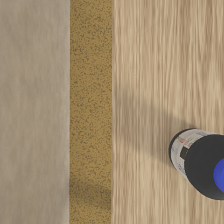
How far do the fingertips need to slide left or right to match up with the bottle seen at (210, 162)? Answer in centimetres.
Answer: Right 9.4 centimeters.
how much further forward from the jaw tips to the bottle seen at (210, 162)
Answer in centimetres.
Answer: 10.0 centimeters.
